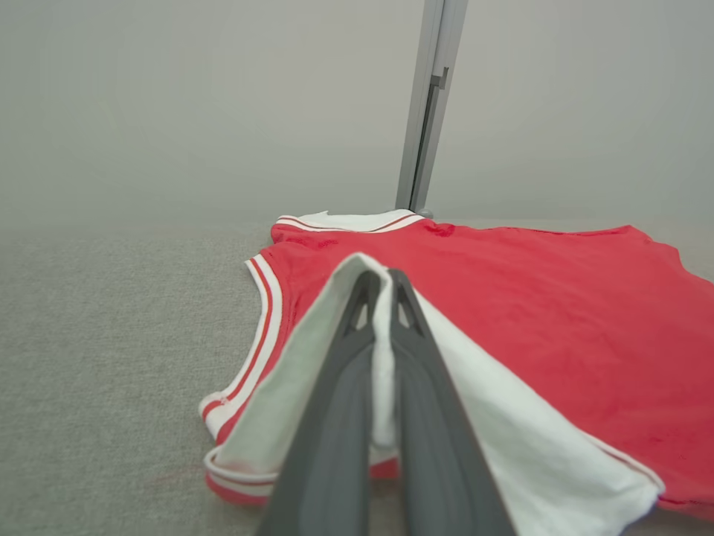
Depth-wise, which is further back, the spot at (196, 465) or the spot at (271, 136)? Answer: That would be the spot at (271, 136).
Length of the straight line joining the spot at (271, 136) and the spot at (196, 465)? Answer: Straight line: 527 millimeters.
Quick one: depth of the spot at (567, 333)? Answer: I'd estimate 252 millimeters.
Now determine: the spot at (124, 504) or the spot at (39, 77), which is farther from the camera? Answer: The spot at (39, 77) is farther.
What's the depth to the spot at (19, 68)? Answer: That's 499 millimeters.
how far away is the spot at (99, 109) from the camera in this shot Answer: It's 543 millimeters away.
